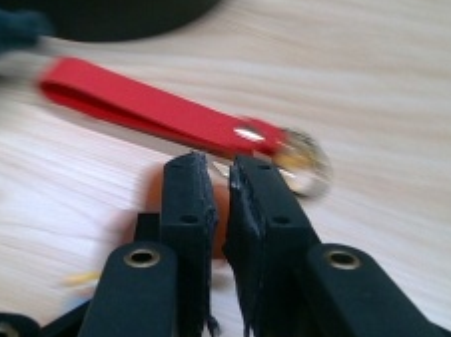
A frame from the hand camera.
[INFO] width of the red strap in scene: 1.9 centimetres.
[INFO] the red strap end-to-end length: 10.3 centimetres.
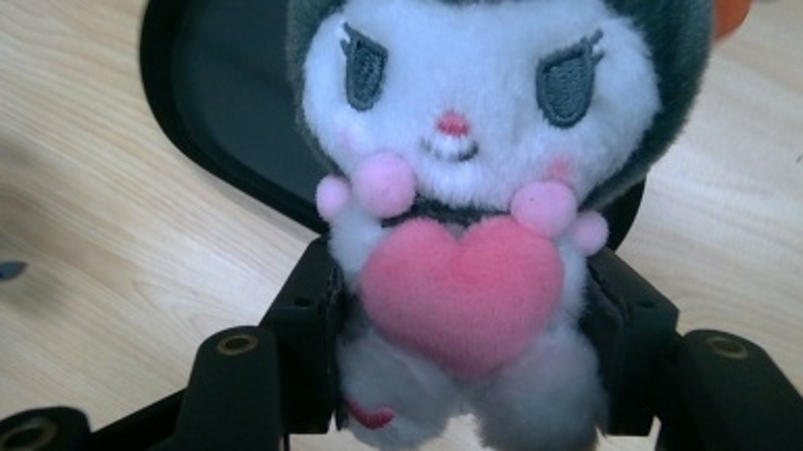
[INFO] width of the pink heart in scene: 3.0 centimetres.
